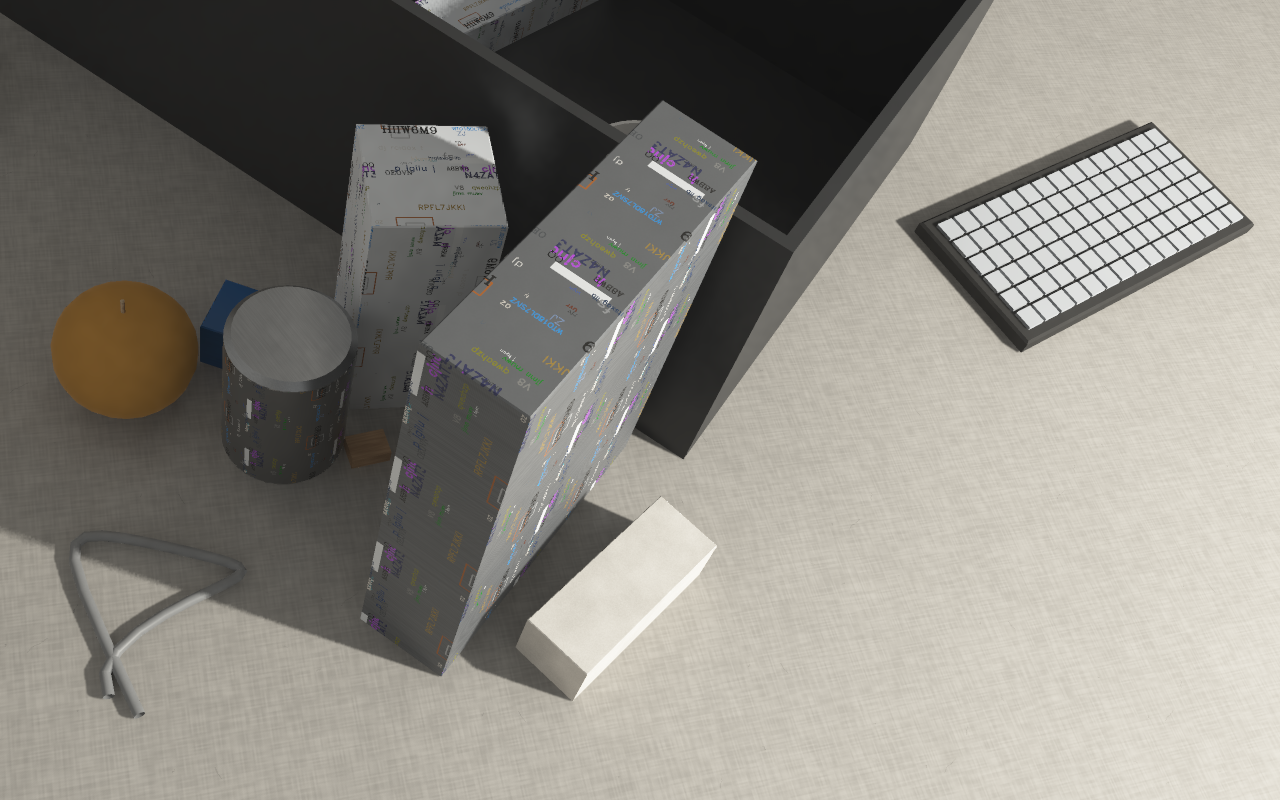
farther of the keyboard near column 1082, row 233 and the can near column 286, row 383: The keyboard
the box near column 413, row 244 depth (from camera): 77.4 cm
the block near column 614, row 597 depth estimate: 82.9 cm
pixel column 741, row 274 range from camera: 80.1 cm
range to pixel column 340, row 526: 85.4 cm
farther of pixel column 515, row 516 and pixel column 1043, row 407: Pixel column 1043, row 407
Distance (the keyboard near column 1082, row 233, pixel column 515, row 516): 63.9 cm
